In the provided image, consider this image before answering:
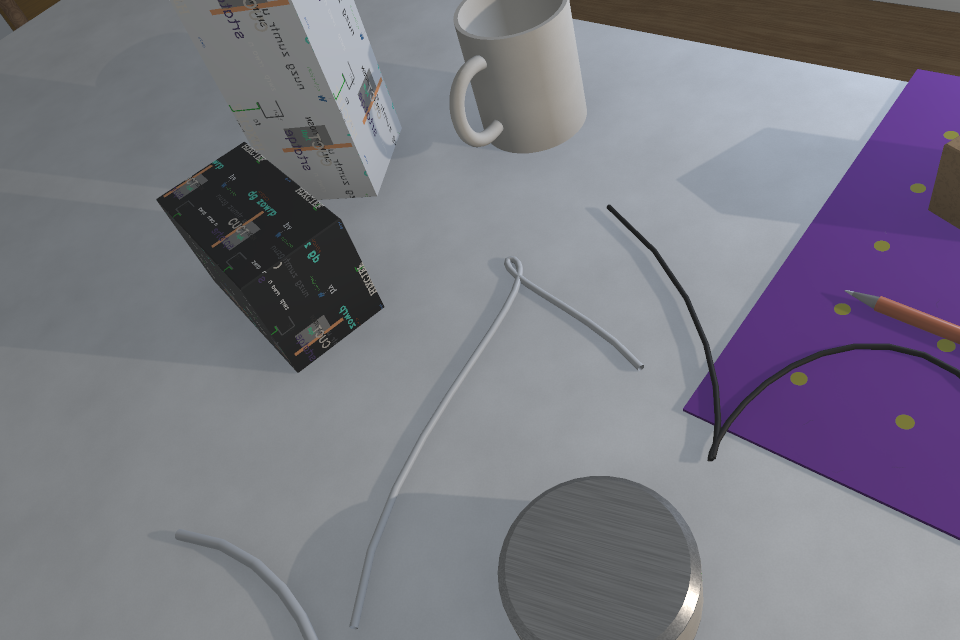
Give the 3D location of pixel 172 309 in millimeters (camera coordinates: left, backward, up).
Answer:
(211, -555, 7)

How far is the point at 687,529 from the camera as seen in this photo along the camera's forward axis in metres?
0.339

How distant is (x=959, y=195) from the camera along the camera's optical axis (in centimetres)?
42.8

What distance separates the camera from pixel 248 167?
0.504m

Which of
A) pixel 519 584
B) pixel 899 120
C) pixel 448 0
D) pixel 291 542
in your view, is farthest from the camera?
pixel 448 0

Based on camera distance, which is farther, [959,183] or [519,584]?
[959,183]

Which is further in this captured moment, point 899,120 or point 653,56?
point 653,56

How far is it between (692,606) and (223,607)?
229mm

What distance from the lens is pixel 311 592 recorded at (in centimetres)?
39.6

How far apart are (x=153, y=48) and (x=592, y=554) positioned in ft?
2.351

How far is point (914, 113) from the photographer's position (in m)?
0.506

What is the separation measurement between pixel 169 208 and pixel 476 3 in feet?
0.809

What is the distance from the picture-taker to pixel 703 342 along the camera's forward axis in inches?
16.93

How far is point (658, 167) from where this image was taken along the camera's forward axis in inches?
20.95

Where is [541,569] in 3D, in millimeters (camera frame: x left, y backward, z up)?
(-26, -340, -105)

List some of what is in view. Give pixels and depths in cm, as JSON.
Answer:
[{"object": "can", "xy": [601, 565], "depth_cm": 33.5}, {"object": "box", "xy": [274, 253], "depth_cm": 44.5}]

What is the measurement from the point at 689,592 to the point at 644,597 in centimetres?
1.8

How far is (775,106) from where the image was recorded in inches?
21.40
